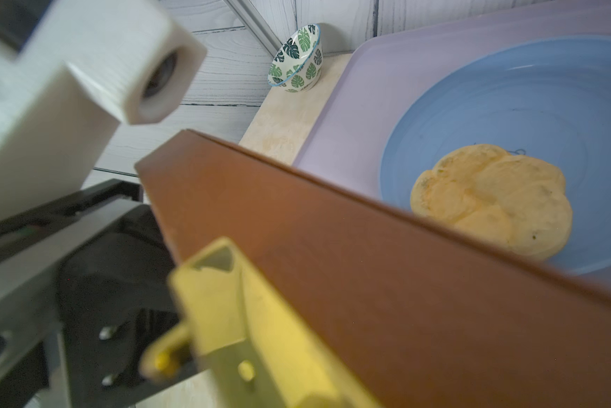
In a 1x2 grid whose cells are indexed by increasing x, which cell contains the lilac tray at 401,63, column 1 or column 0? column 1
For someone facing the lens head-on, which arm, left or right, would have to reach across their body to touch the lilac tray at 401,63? right
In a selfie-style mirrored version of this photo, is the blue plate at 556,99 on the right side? no
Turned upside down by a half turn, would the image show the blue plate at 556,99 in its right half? no
